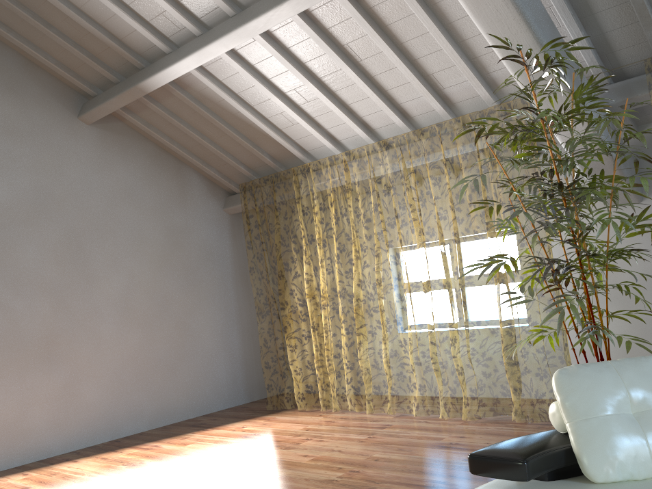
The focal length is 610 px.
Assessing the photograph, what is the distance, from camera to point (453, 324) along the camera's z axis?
59.4 feet

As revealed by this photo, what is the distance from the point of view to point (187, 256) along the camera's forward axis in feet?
22.9

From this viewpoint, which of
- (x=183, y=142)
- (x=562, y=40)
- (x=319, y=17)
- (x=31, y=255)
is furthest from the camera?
(x=183, y=142)

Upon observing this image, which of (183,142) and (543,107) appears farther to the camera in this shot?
(183,142)

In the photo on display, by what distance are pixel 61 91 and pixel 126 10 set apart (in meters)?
1.57

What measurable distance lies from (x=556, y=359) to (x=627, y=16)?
8.78 metres

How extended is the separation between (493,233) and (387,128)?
13887 millimetres

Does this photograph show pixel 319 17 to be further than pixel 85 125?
No

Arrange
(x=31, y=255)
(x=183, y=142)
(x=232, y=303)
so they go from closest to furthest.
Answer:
(x=31, y=255) < (x=183, y=142) < (x=232, y=303)

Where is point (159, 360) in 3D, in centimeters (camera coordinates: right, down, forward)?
(-178, 124, 652)

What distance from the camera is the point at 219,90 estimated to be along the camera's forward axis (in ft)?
18.5

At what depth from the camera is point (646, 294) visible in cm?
505

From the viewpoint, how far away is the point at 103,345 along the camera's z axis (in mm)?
6071

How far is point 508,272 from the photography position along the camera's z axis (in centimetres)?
381

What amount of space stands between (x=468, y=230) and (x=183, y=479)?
1001 centimetres

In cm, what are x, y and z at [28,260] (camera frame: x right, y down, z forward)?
(-275, 15, 563)

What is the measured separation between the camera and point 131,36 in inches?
209

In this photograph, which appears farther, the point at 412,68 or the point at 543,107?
the point at 412,68

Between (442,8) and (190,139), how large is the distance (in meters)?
3.31

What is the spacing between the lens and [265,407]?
6.90m

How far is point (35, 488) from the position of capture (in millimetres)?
4516

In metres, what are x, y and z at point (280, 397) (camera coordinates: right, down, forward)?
(-1.23, 4.19, 16.64)

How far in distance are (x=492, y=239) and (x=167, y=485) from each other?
52.7 ft
